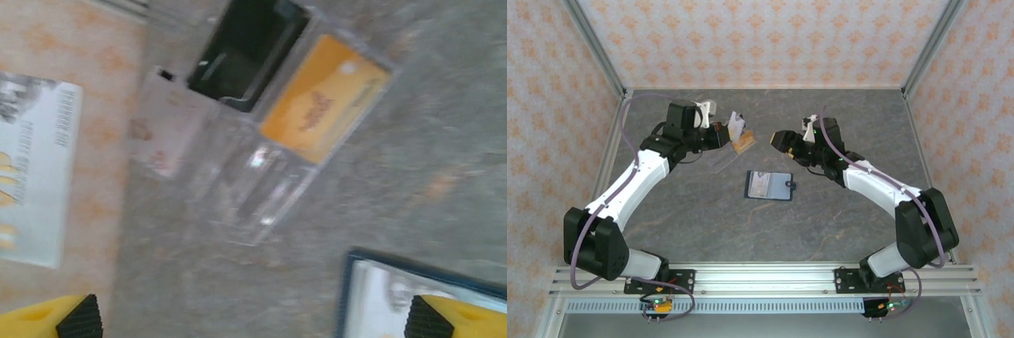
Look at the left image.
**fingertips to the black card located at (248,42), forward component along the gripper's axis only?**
21.8 cm

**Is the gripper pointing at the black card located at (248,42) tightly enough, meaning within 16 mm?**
no

